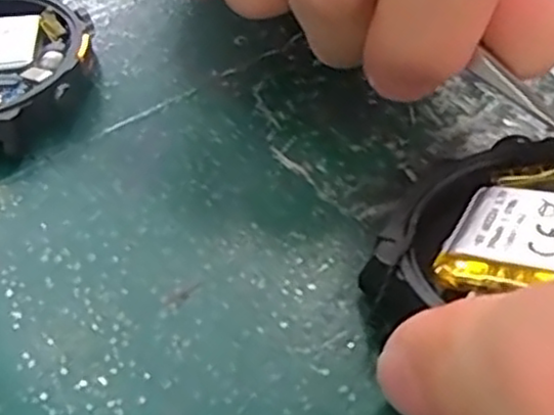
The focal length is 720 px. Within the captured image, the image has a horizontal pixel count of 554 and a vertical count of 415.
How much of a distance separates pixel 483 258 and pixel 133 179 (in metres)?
0.066

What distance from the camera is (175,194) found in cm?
14.0

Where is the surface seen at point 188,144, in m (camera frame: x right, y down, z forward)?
(-0.019, -0.013, 0.150)

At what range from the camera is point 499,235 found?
12.0 centimetres

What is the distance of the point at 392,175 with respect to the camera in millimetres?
145

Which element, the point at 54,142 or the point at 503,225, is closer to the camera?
the point at 503,225

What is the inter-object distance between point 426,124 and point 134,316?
7.3 cm

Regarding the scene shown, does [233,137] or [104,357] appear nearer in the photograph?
[104,357]

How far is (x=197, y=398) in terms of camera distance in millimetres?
114

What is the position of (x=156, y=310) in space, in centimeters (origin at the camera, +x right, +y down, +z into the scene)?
(-2.1, 1.8, 12.3)

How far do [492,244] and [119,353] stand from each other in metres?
0.061

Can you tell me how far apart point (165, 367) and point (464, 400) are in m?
0.048

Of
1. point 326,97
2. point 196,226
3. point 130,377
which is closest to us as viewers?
point 130,377

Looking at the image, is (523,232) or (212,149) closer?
(523,232)

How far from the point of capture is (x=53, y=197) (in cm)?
13.9

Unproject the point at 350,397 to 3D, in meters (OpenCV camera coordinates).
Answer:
(0.011, 0.028, 0.115)

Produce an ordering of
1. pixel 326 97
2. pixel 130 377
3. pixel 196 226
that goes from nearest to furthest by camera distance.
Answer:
pixel 130 377 < pixel 196 226 < pixel 326 97

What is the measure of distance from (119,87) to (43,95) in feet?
0.068

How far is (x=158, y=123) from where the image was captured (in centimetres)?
15.4

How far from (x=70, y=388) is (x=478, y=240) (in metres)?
0.068

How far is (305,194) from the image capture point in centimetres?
14.1

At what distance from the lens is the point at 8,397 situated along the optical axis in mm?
111

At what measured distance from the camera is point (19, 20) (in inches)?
6.43
